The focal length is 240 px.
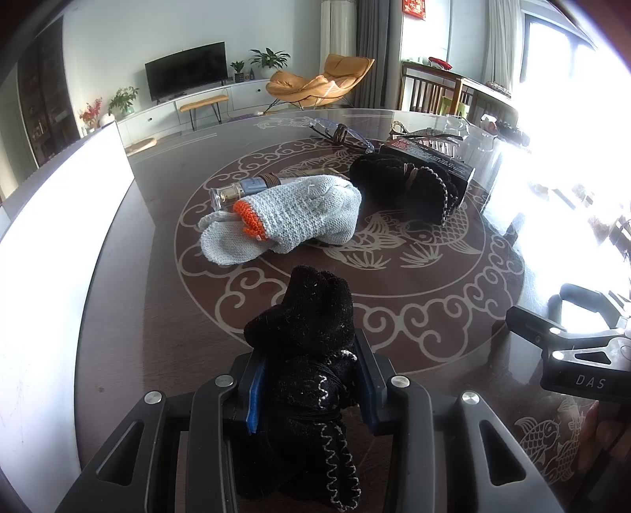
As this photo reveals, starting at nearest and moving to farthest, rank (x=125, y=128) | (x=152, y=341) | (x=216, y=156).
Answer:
(x=152, y=341), (x=216, y=156), (x=125, y=128)

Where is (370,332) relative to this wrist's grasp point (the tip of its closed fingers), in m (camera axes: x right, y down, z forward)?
(0.039, 0.000, 0.016)

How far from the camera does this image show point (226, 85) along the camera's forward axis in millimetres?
2016

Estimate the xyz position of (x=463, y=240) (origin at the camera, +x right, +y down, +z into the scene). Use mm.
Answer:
(150, -34, 200)

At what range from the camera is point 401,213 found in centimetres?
22.3

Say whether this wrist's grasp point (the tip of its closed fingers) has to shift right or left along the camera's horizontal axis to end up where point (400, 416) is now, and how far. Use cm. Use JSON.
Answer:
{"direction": "right", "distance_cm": 2.8}

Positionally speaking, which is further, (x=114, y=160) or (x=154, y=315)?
(x=114, y=160)

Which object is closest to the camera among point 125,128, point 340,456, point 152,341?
point 340,456

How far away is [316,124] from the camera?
1.185 feet

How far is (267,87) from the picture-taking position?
164.2 centimetres

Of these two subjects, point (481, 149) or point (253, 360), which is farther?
point (481, 149)

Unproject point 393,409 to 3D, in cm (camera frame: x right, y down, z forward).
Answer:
(2.7, 4.2, 6.7)

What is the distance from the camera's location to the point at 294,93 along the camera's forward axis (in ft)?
5.060

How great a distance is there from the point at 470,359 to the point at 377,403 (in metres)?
0.106

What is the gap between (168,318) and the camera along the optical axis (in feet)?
0.497

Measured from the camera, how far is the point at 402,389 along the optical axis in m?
0.070

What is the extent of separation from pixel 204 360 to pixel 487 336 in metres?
0.194

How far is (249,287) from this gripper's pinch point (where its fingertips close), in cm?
6.2

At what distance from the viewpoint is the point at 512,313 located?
13.4cm

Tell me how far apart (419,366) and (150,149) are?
57.8 centimetres

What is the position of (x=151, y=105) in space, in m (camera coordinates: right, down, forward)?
(-1.801, -1.948, 1.834)

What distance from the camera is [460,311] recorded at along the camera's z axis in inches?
6.02

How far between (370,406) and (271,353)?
45 millimetres

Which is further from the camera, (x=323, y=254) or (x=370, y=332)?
(x=323, y=254)

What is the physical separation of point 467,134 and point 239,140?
56.0 cm

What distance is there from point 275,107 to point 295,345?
2648 millimetres

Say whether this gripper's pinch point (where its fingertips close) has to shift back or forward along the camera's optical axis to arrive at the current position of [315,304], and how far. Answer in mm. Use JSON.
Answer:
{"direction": "back", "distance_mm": 31}
